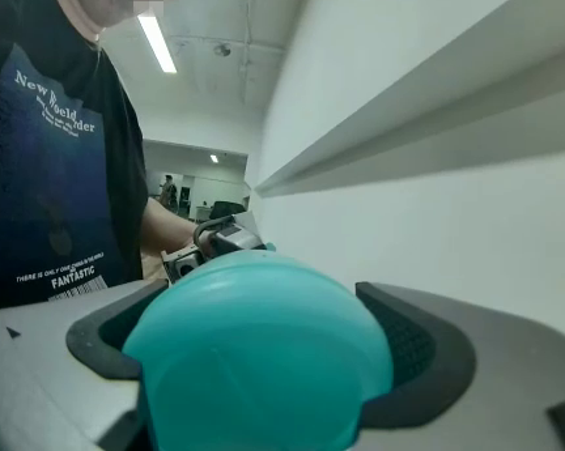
1. How far off is pixel x=296, y=47 from pixel x=280, y=150, in meters?
0.8 m.
2. Range to pixel x=202, y=132, in meters?
3.1 m.
3. Depth reading at pixel x=280, y=150, in meters?
1.4 m.
4. How far is pixel x=322, y=127 from where the picture was taken, in meters?
0.6 m.
5. Checking: how far is pixel x=296, y=47 from my camera right now, in meters?
1.2 m.
6. how about pixel x=318, y=90, is it farther than 1.7 m from the camera
Write 1 for yes and 0 for no.
0
